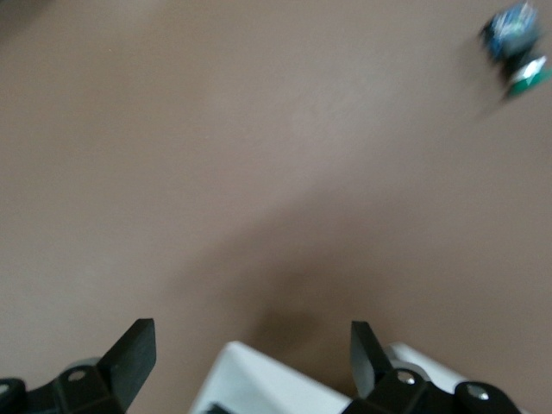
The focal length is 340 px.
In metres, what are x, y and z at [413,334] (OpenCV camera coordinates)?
(0.161, 0.150, 0.395)

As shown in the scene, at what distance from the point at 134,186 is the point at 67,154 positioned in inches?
3.80

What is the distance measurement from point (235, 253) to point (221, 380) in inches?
6.37

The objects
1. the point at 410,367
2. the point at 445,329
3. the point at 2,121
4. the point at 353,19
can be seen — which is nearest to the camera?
the point at 410,367

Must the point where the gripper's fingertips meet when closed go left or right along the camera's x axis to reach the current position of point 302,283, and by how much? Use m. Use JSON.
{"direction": "right", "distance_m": 0.040}

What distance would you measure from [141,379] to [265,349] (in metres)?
0.302

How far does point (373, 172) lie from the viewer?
381 mm

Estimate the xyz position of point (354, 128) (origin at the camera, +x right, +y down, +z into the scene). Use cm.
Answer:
(8.6, -9.0, 37.8)

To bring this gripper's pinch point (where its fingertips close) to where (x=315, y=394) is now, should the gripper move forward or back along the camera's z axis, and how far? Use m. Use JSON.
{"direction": "forward", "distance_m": 0.094}

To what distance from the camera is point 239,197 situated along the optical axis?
39.9 centimetres

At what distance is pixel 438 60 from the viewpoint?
1.187 ft

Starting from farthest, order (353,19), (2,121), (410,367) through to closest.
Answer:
(2,121), (353,19), (410,367)

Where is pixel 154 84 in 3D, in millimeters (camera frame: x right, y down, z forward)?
(-147, -147, 396)

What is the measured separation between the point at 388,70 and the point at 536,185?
20.8cm

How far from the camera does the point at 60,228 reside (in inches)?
16.81

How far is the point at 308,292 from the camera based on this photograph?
1.322 ft

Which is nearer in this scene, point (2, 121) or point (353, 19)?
point (353, 19)

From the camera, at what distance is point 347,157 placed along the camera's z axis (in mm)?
383

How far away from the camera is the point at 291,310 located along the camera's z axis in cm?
40.7

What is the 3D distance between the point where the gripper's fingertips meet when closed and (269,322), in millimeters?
260

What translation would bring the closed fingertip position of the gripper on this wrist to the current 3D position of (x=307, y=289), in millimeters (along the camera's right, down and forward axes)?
(46, 38, 239)

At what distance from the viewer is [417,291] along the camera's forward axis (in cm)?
39.0

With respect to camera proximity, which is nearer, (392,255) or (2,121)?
(392,255)

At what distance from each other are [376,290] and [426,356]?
0.100m

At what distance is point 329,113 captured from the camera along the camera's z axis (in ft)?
1.245

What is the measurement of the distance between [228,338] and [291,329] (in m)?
0.080
